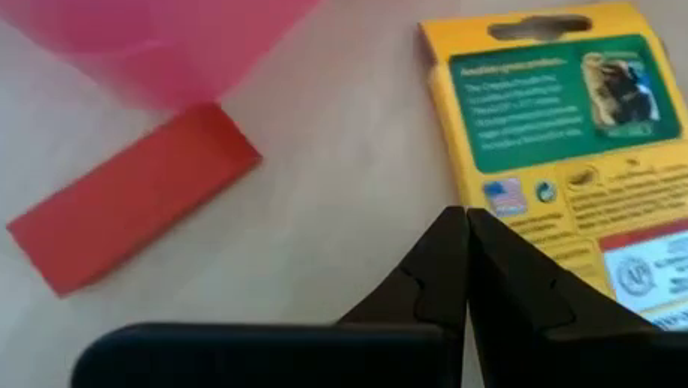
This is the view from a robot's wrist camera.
Q: Is the tiny red block's width under 4 cm?
A: Yes.
Q: How far would I have to move to get from the tiny red block near x=136, y=214 to the card box near x=578, y=155 in a straight line? Reply in plain English.
A: Roughly 10.8 cm.
